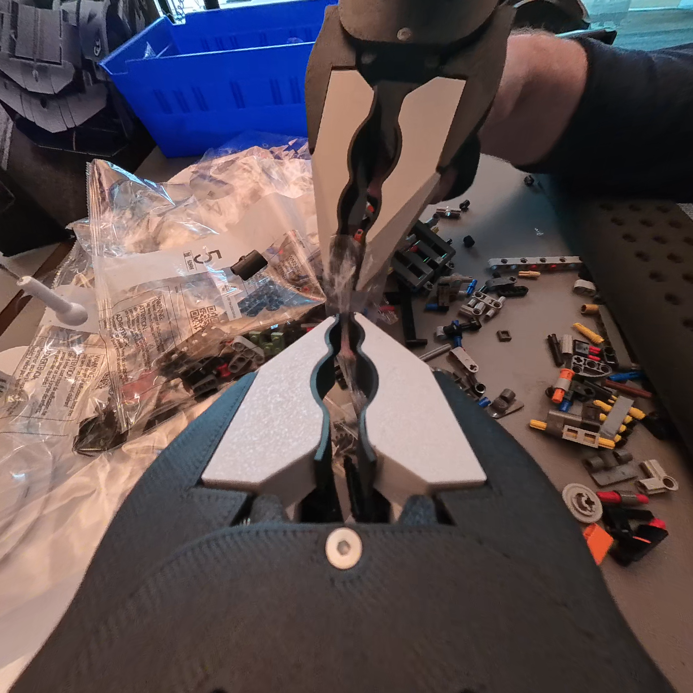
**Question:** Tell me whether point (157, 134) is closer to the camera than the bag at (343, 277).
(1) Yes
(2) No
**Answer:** (2) No

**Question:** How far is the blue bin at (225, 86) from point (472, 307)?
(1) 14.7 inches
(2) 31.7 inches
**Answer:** (1) 14.7 inches

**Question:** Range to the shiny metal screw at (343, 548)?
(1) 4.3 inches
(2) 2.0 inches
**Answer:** (2) 2.0 inches

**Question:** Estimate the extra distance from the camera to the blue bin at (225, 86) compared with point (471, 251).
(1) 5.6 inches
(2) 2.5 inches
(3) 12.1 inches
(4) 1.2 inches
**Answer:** (2) 2.5 inches

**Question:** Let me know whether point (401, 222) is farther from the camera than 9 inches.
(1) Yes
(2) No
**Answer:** (2) No

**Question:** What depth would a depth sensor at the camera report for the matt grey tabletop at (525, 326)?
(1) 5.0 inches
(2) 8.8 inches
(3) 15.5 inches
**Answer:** (2) 8.8 inches

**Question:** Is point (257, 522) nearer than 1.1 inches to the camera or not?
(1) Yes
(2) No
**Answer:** (2) No

